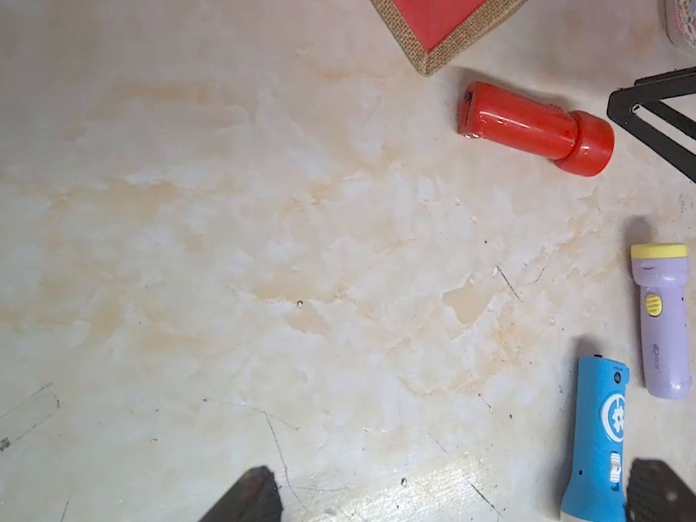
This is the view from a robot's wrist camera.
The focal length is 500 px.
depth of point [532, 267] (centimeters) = 36.8
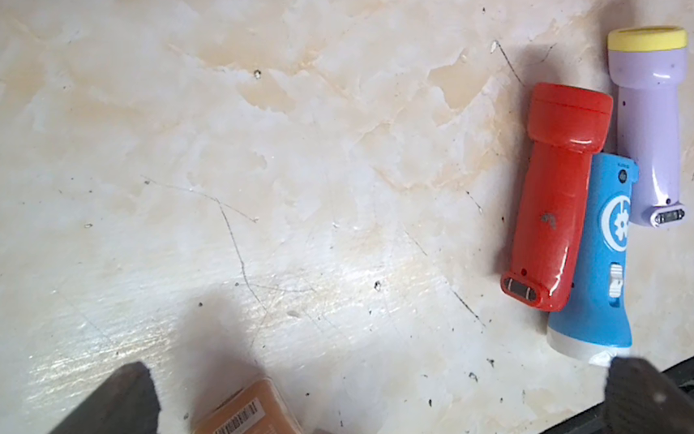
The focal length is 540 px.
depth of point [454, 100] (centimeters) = 30.4
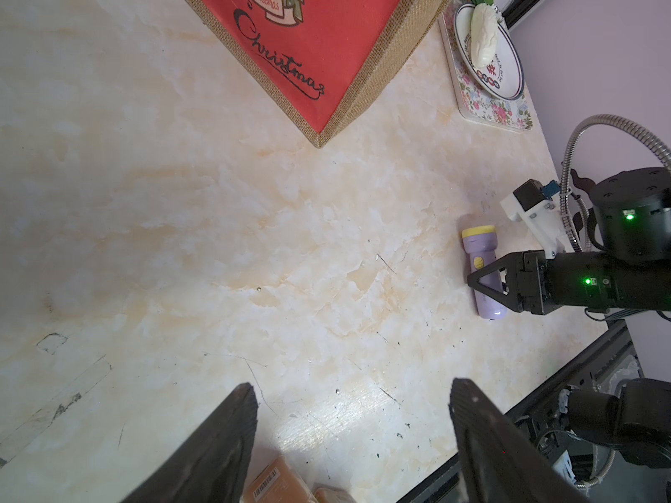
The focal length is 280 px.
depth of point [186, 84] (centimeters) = 28.3
